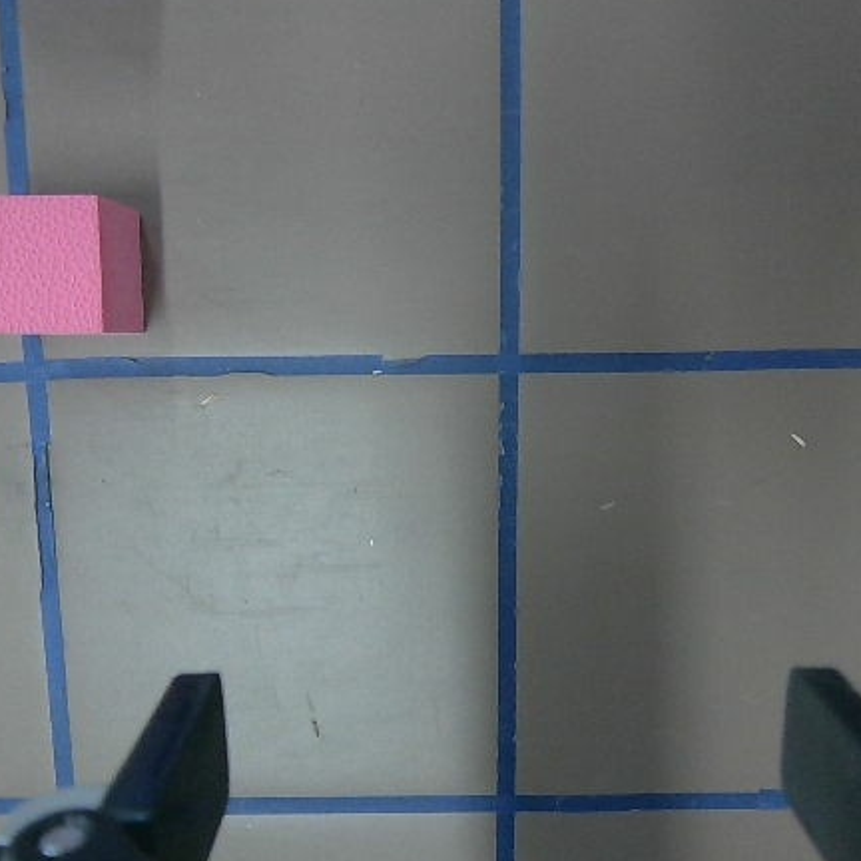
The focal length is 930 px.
Query: Say whether the pinkish-red block is less than 200 mm from the pincer tips. Answer yes or no.
Result: no
